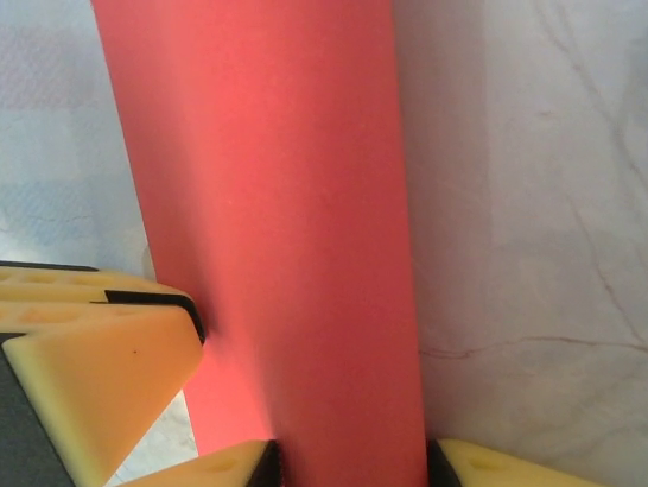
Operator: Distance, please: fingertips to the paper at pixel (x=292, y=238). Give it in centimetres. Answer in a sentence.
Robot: The gap from the gripper tips to the paper at pixel (x=292, y=238) is around 4.8cm.
